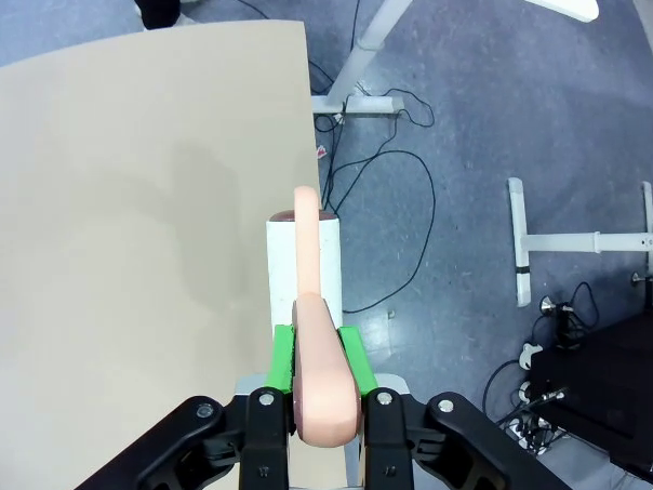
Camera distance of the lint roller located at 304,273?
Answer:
181 mm.
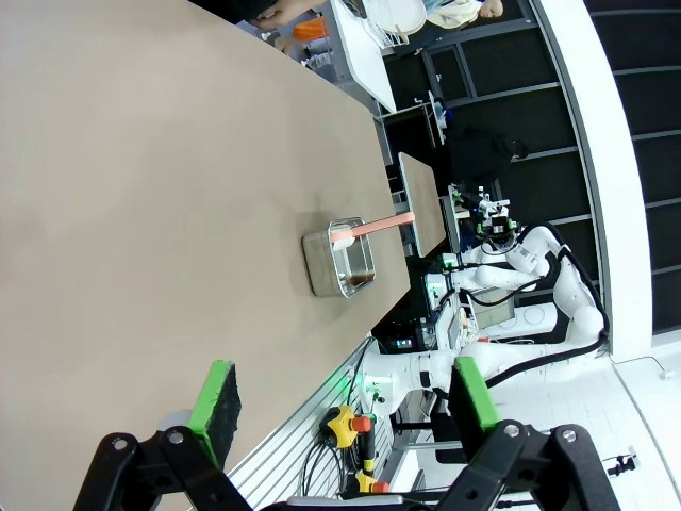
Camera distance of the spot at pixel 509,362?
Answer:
890 mm.
